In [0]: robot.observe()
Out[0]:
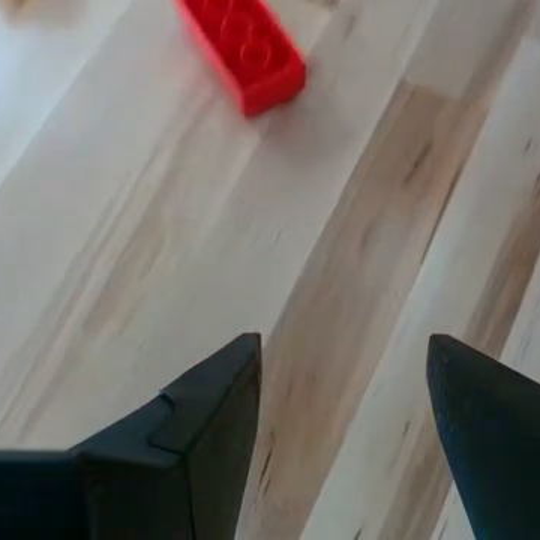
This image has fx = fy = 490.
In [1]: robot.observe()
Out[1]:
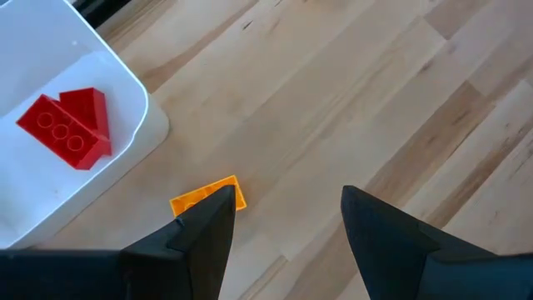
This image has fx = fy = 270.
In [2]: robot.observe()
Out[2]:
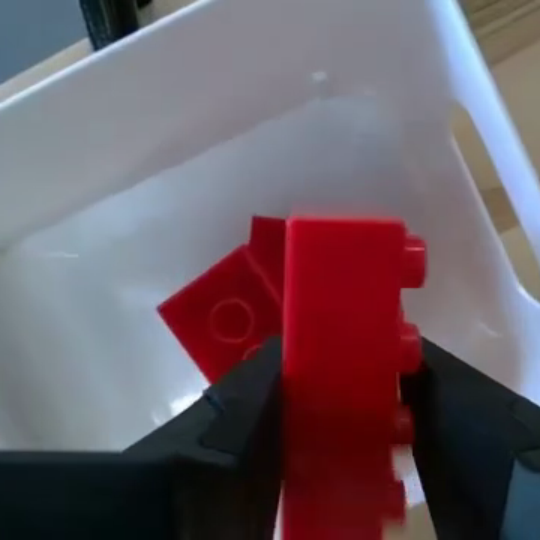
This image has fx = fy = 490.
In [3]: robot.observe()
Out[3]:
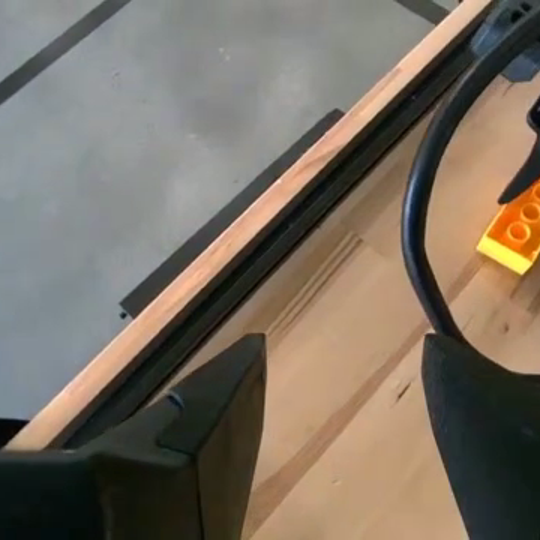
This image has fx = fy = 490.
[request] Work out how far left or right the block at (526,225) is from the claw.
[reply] right by 4.7 inches
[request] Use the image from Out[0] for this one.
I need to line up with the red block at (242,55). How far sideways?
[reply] left by 1.5 inches
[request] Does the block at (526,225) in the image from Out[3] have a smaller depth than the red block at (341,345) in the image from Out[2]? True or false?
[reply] false
